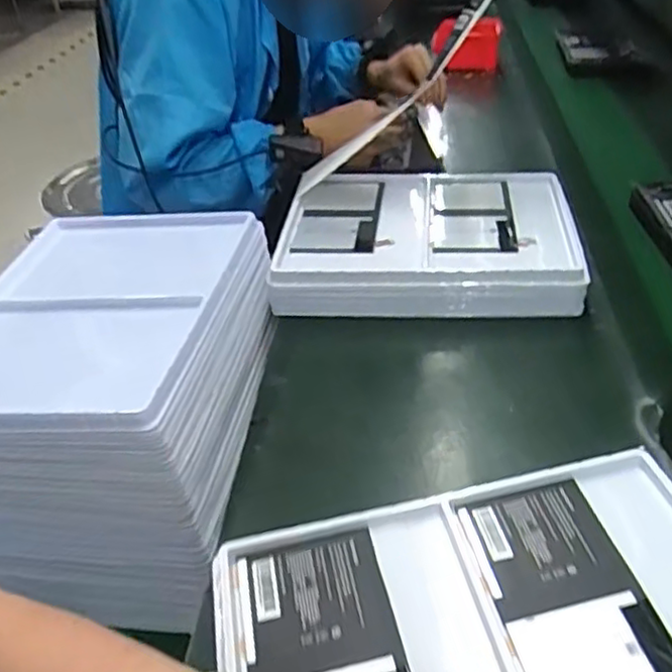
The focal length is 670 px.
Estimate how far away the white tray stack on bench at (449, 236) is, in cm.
77.9
